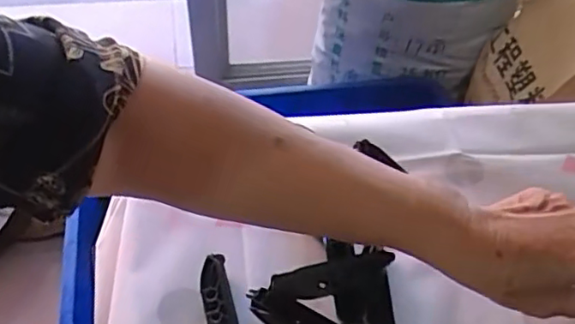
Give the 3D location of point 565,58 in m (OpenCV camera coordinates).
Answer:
(0.378, -0.140, 0.794)

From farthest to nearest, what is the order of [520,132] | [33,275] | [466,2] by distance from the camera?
1. [33,275]
2. [466,2]
3. [520,132]

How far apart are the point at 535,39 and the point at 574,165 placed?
1.310ft

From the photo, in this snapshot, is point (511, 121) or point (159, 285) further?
point (511, 121)

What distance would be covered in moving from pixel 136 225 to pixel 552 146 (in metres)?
0.34

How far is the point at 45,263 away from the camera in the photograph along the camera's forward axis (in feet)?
3.57

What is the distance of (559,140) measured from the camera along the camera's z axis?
49.5 centimetres

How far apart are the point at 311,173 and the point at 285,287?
8.5 centimetres

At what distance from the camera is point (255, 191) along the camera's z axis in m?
0.34

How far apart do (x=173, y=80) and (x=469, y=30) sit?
712 mm

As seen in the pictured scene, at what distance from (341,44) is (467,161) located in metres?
0.58

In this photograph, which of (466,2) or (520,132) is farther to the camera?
(466,2)

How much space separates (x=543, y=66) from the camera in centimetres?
82.2

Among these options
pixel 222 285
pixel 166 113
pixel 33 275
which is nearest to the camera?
pixel 166 113

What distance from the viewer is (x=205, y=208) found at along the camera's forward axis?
1.176 ft

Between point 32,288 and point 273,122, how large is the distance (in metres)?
0.91

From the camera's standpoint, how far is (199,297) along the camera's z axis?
39.5 cm

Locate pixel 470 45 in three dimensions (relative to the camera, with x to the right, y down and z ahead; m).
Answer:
(0.297, -0.188, 0.951)

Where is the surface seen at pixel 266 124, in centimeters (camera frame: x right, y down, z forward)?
(-1.1, -2.1, 33.2)

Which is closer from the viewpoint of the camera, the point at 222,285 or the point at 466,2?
the point at 222,285

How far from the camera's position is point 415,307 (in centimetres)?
39.3

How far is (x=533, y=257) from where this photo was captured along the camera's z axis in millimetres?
338

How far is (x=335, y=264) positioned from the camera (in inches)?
14.96
